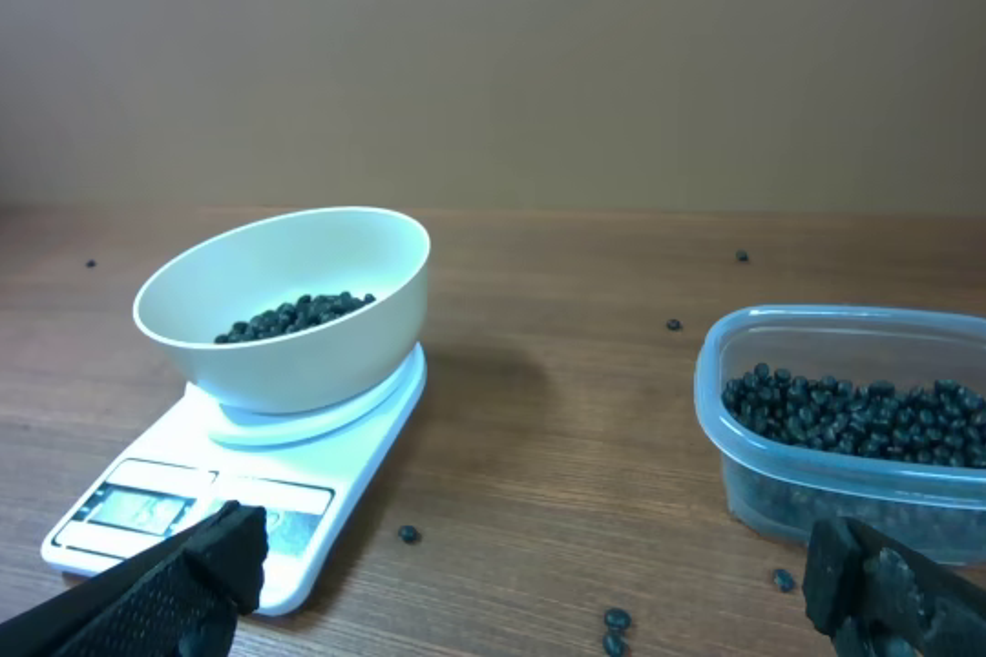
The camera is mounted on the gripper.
What's the along-axis gap between the gripper tips and the white scale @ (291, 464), in centimeters? Answer in a sentence.
Along the tool axis, the white scale sits beyond the tool tip by 19.0cm.

I'm aiming for the white bowl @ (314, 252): left or right from here? Answer in a sentence.
With respect to the fingers, the white bowl is located on the left.

Which way should the end effector shift to line up with the white scale, left or right? Answer in a sentence.
The lateral correction needed for the white scale is to the left.

What is the projected distance from the fingertips to the white bowl along the approach direction, in centimeters? Answer in a sentence.
The fingertips would draw level with the white bowl after a forward move of 33.0cm.

